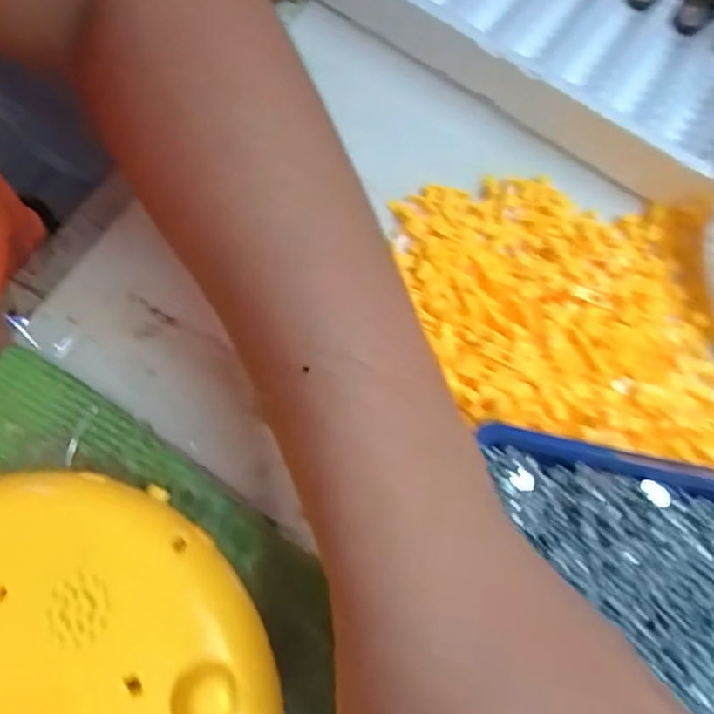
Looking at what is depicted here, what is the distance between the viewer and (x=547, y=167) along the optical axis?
359 mm

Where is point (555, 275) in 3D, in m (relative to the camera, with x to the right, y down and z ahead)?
(0.101, -0.044, 0.315)

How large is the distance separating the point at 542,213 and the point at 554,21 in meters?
0.14

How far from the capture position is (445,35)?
12.82 inches

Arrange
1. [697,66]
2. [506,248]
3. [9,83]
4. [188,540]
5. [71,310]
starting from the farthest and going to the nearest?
[9,83]
[697,66]
[506,248]
[71,310]
[188,540]

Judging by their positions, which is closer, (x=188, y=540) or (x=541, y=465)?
(x=188, y=540)

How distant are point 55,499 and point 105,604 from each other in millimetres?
42

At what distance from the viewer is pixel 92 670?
0.697 ft

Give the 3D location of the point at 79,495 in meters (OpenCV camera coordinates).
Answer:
(-0.102, 0.049, 0.233)

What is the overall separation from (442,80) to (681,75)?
0.15m

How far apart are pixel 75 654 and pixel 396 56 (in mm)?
340

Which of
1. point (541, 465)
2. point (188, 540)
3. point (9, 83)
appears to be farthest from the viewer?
point (9, 83)

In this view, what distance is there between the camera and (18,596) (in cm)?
21.6

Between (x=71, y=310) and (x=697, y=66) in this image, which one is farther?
(x=697, y=66)

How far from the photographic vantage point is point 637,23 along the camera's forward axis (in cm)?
36.3

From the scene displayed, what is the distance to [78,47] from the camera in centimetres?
19.4

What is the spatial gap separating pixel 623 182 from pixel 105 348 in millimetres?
291

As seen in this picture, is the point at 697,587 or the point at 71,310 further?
the point at 71,310

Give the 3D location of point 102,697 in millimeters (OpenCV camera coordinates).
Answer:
(-81, 105, 211)

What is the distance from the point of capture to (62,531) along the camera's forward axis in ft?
0.74

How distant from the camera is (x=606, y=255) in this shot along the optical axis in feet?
1.08

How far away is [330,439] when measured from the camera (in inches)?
7.08

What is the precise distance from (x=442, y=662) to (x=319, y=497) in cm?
5.0
